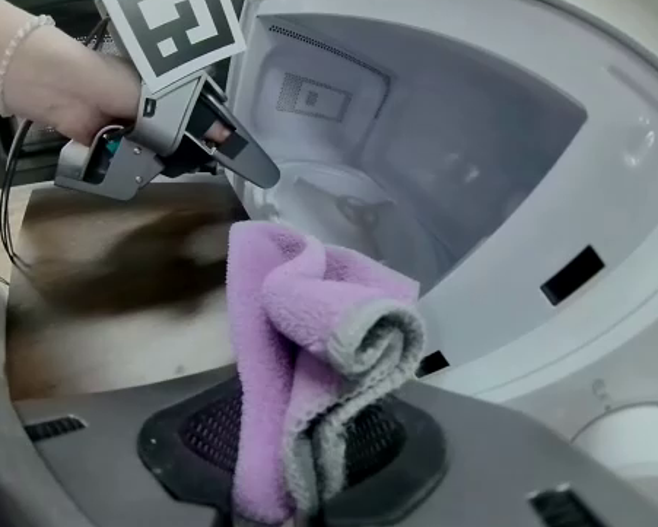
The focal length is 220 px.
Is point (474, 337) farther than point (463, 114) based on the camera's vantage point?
No

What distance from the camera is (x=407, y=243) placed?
0.29m

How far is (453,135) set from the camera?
28.4 cm

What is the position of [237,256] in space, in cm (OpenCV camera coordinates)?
(-4.3, -0.3, 9.7)

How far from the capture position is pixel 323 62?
9.40 inches

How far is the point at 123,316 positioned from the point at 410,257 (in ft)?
1.02

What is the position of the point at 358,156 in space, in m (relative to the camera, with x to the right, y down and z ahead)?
(0.061, -0.209, 0.411)

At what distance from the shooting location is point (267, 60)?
0.20m

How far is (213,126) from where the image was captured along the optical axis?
13.3 cm

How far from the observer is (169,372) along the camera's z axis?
13.5 cm

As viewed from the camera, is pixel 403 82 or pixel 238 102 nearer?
pixel 238 102

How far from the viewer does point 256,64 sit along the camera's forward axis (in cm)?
18.9

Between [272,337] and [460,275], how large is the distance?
0.294ft

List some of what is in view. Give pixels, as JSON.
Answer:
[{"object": "purple cloth", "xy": [301, 324]}, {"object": "round knob", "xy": [629, 447]}]

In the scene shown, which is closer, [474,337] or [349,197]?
[474,337]

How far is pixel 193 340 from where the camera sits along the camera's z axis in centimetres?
15.8

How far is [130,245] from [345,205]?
10.42 inches

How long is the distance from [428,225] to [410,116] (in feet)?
0.61
